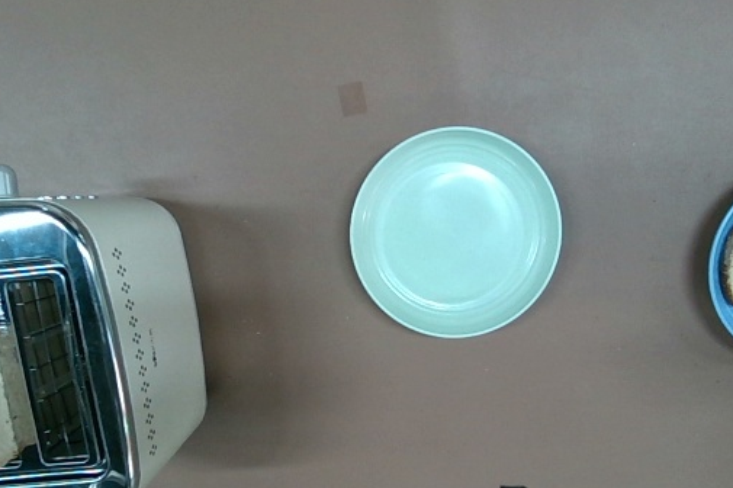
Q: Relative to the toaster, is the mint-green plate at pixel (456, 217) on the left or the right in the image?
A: Right.
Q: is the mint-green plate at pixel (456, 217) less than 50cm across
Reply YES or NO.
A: YES.
